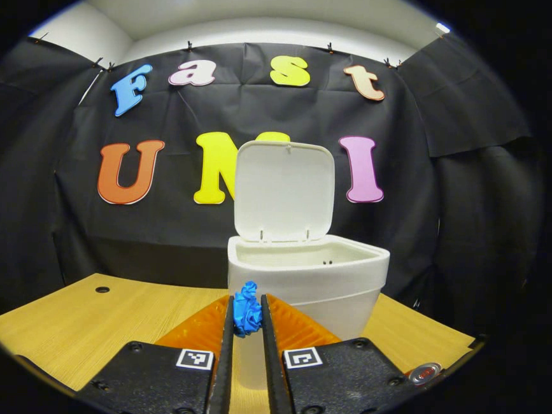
What depth would a depth sensor at the camera report for the open garbage bin at (x=309, y=283)? [inches] Roughly is fine.
approximately 7 in
Estimate the camera's range to the point at (x=388, y=267). [inches] Roughly is fine.
approximately 27 in
The point at (x=146, y=290) closer than 10 in to the lens? Reply YES or NO.
NO
Is the point at (x=368, y=332) less than 10 in out from the lens? Reply YES or NO.
NO
At what distance from the camera does the point at (x=309, y=283) appear? [inches] Roughly is fine.
approximately 7 in
Compute the depth of the point at (x=172, y=337) in camera coordinates. [inches] Roughly is fine.
approximately 3 in
